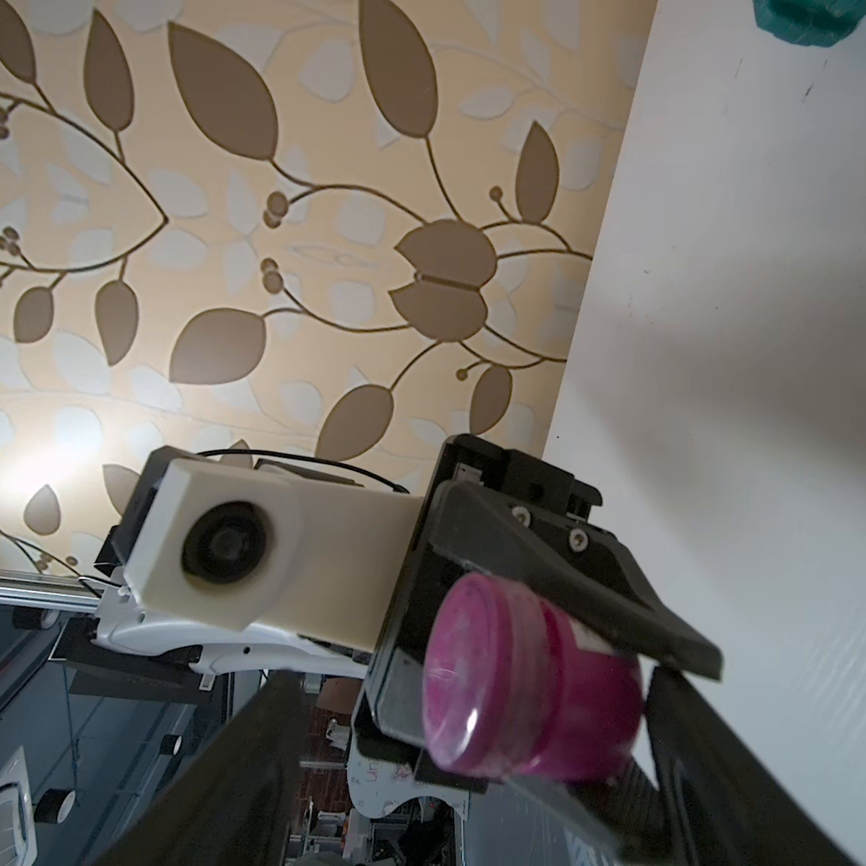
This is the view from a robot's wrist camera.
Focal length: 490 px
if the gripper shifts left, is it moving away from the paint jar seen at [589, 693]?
yes
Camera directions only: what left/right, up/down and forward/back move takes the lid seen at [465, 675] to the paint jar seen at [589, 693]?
2.3 cm right, then 0.1 cm down, then 0.4 cm back
